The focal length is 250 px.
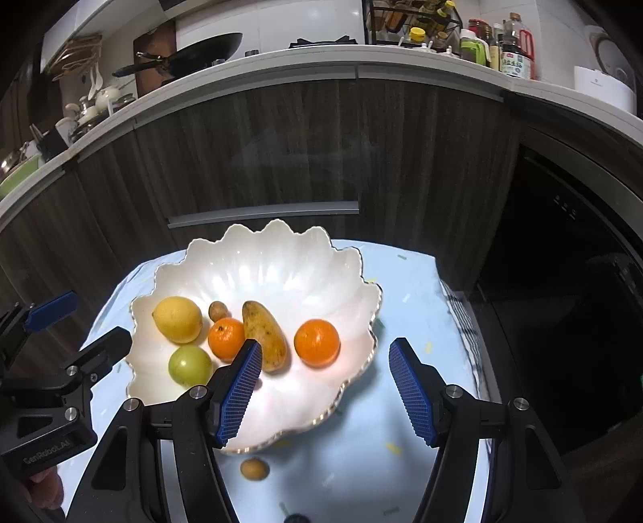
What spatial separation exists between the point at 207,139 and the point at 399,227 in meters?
0.542

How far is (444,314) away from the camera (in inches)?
10.42

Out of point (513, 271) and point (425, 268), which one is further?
point (513, 271)

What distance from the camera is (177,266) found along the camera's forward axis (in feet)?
0.955

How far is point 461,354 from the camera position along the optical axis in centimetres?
22.4

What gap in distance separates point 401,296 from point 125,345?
285 millimetres

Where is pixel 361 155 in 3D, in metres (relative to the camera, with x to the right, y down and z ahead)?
(0.083, -0.277, 0.506)

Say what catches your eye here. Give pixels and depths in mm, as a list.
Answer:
- small brown fruit (218,310): 272 mm
- green apple (189,364): 200 mm
- lemon (177,320): 233 mm
- yellow mango (264,336): 217 mm
- white scalloped bowl (281,258): 324 mm
- small table (402,289): 304 mm

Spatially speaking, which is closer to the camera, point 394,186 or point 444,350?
point 444,350

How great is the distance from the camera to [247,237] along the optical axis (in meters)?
0.326

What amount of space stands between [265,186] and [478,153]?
535 mm

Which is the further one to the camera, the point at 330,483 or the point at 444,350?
the point at 444,350

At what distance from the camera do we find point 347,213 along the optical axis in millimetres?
611

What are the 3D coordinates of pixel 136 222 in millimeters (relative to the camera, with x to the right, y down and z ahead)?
(-635, -187, 641)

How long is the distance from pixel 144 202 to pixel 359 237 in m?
0.668

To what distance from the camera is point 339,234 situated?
662mm

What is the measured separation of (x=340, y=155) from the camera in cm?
51.0

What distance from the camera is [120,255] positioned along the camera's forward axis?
2.447ft
